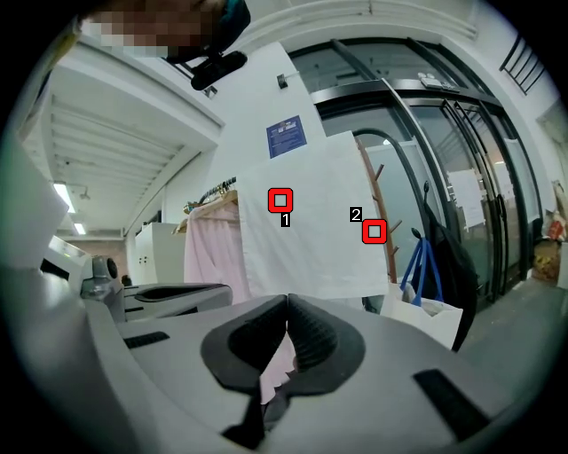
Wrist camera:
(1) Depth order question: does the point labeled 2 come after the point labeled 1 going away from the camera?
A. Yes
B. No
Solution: B
